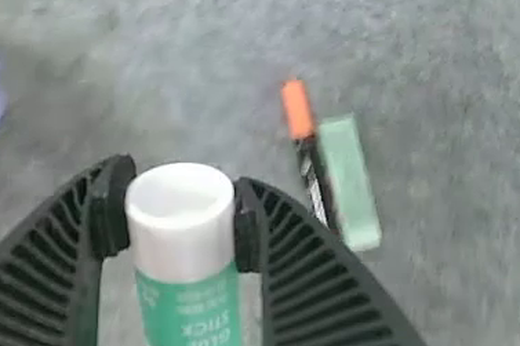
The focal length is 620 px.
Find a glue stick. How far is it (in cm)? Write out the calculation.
Pixel: (178, 203)
Opposite edges: (138, 293), (237, 287)
Apparent span = √((237 - 138)² + (293 - 287)²) = 99 px
Physical span ≈ 2.0 cm
Distance from the camera = focal length · physical span / apparent span = 620 · 2.0 / 99 = 12.5 cm
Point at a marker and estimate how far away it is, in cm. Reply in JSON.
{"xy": [301, 127], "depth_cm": 29.5}
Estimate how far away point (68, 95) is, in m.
0.285
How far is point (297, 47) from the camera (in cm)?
30.4
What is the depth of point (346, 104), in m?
0.303
